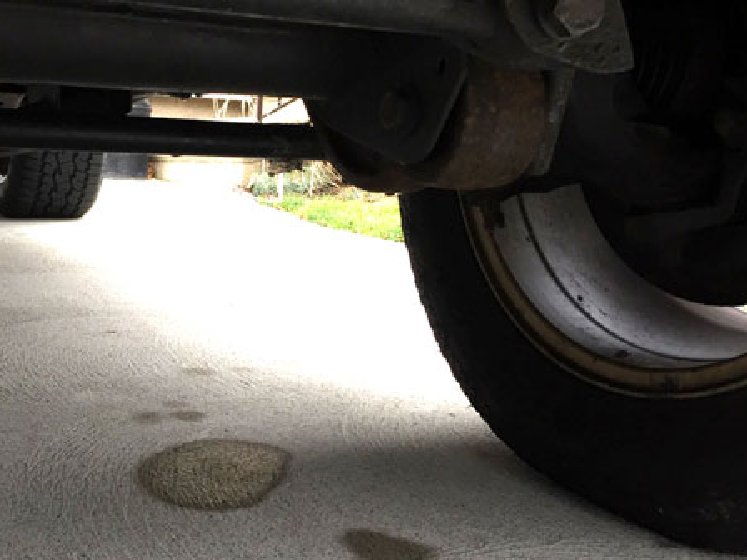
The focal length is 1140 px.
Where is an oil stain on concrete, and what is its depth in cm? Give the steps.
Pixel: (214, 474)
Edges: (137, 477), (284, 469)
Size in the image = √((284 − 137)² + (477 − 469)²) = 147 px
Real size ≈ 15.7 cm
Depth = focal length × real size / size in the image = 1140 × 15.7 / 147 = 121.8 cm
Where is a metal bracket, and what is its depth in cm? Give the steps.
Pixel: (399, 102)
Edges: (337, 132), (467, 65)
Size in the image = √((467 − 337)² + (132 − 65)²) = 146 px
Real size ≈ 11.8 cm
Depth = focal length × real size / size in the image = 1140 × 11.8 / 146 = 92.1 cm
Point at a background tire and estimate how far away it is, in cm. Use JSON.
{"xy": [42, 184], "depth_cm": 315.6}
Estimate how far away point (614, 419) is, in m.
1.112
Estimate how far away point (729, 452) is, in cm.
101.6
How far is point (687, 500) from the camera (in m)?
1.053
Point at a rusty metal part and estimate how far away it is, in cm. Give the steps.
Pixel: (489, 132)
Edges: (441, 187), (541, 74)
Size in the image = √((541 − 441)² + (187 − 74)²) = 151 px
Real size ≈ 11.9 cm
Depth = focal length × real size / size in the image = 1140 × 11.9 / 151 = 89.8 cm
